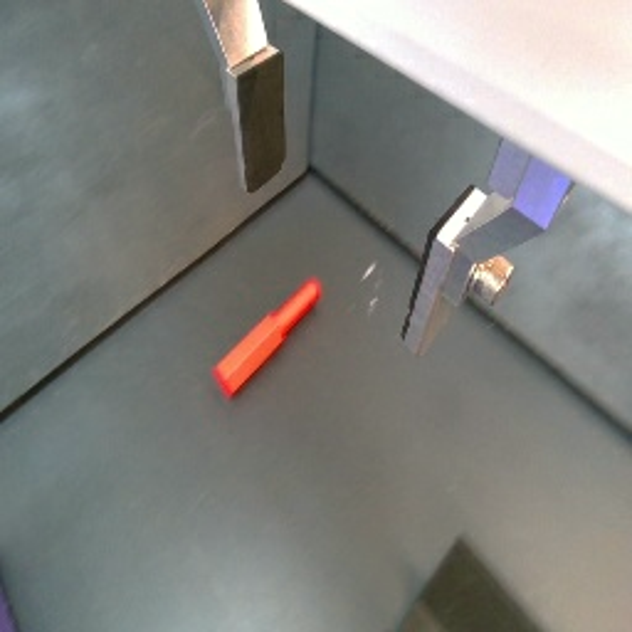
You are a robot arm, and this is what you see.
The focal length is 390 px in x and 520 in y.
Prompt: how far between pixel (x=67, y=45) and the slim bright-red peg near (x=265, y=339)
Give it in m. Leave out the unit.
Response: 0.232

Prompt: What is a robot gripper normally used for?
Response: It is used to grasp, hold and move objects.

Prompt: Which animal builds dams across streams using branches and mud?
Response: The beaver builds dams from branches and mud.

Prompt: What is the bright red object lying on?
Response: The grey floor of the bin

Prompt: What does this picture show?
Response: A robot gripper's two fingers hang over a dark grey bin with a slim red object lying on its floor.

